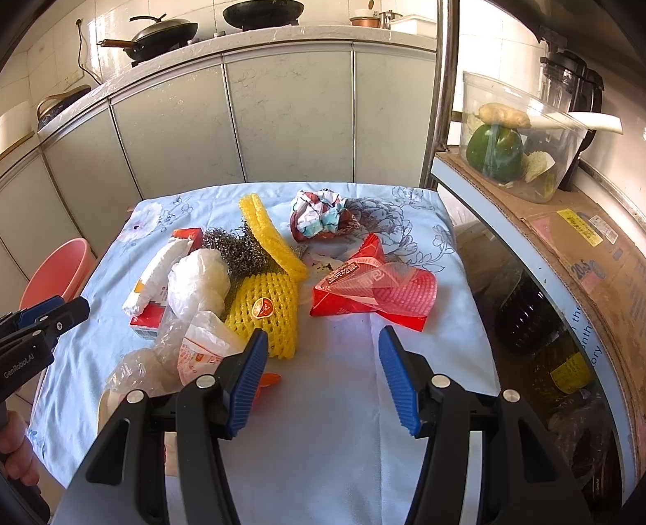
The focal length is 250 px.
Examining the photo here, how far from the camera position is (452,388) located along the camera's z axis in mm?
70

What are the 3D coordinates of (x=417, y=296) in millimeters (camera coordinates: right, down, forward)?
(75, 27, 189)

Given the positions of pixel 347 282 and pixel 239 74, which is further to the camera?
pixel 239 74

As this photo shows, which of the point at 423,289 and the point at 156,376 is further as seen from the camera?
the point at 423,289

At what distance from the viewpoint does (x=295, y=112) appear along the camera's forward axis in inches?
27.33

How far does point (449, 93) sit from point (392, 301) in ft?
1.192

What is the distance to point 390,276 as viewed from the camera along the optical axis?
19.0 cm

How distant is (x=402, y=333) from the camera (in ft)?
0.649

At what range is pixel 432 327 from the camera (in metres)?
0.196

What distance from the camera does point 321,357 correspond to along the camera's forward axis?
0.189 meters

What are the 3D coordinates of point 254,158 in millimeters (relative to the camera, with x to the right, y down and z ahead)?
(-225, -347, 770)

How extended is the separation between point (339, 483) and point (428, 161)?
477 mm

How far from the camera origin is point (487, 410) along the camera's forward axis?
0.061 m

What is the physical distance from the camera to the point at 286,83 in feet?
2.027

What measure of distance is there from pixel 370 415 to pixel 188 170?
0.858 meters

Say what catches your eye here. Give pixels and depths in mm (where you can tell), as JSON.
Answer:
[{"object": "yellow foam net", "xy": [267, 311]}, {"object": "red wrapper", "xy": [376, 292], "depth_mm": 188}, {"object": "tabletop", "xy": [343, 408], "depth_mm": 159}, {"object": "crumpled paper ball", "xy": [322, 216], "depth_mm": 256}]

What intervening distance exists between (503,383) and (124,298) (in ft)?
2.570

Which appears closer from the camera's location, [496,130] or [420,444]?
[420,444]
